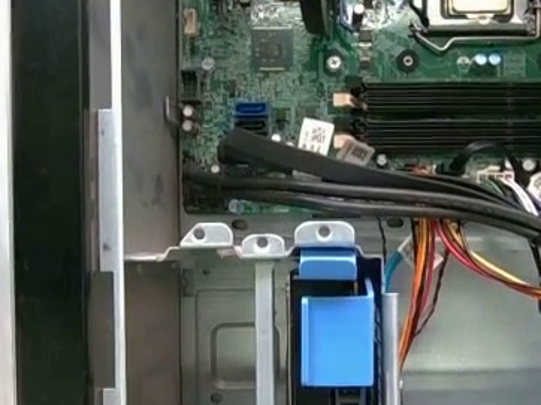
> Please tell me whether the spot at (416, 45) or the spot at (141, 304) is farther from the camera.
The farther one is the spot at (416, 45).
> Please tell me whether the spot at (65, 357) or the spot at (265, 162) is farther from the camera.
The farther one is the spot at (265, 162).
> Please tell me whether the spot at (135, 151) or the spot at (508, 251) is farther from the camera.
The farther one is the spot at (508, 251).
